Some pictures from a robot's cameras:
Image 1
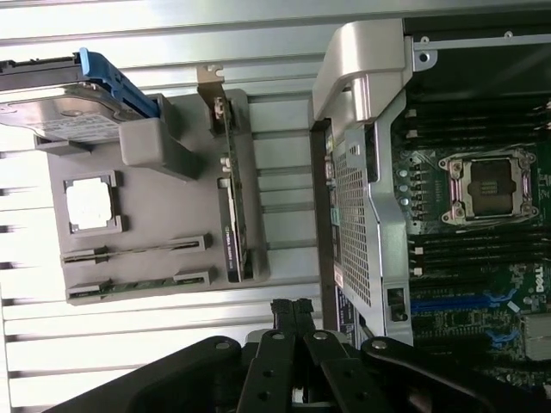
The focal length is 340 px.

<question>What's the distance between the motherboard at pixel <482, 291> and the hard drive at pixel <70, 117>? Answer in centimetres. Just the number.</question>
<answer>41.3</answer>
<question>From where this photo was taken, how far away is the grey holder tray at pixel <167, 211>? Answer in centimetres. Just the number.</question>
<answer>35.5</answer>
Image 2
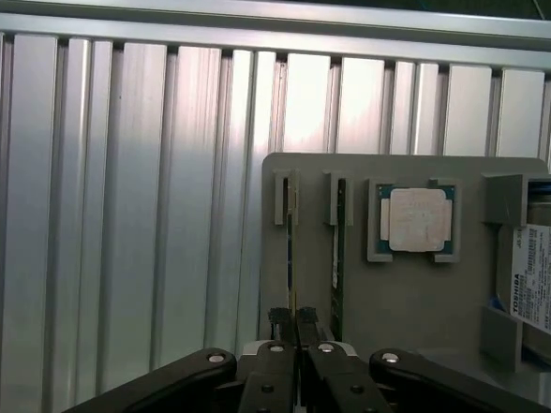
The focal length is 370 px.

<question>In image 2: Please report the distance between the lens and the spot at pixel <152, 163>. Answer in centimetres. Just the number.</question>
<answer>26.9</answer>
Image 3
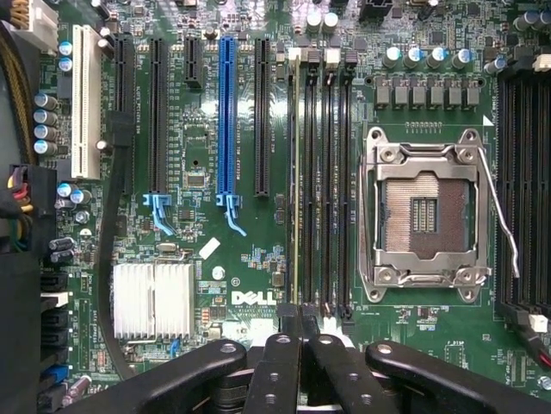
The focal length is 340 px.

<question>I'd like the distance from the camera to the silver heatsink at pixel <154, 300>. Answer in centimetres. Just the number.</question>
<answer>19.4</answer>
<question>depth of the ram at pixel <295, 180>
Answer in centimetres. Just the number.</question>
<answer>19.9</answer>
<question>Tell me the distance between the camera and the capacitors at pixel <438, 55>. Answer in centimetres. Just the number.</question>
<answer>19.3</answer>
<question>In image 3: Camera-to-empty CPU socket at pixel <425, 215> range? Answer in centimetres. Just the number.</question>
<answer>19.9</answer>
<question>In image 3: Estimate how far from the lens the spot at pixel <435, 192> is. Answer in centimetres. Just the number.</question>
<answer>19.9</answer>
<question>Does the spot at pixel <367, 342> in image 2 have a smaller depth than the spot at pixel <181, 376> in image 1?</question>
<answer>Nope.</answer>
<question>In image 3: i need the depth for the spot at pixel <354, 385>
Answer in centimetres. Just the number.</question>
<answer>8.1</answer>
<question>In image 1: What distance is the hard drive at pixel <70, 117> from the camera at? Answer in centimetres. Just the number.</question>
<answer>25.6</answer>
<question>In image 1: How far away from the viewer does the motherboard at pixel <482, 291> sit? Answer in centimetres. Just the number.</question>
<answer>34.9</answer>
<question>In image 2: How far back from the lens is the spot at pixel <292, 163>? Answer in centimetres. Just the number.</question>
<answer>26.3</answer>
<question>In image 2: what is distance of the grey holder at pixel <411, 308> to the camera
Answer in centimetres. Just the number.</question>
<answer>26.6</answer>
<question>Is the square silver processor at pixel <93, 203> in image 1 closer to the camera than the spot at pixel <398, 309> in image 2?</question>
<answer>Nope.</answer>
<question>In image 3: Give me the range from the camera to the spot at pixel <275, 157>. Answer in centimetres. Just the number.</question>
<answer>20.2</answer>
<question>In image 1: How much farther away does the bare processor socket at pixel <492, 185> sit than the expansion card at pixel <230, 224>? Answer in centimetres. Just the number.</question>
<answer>6.1</answer>
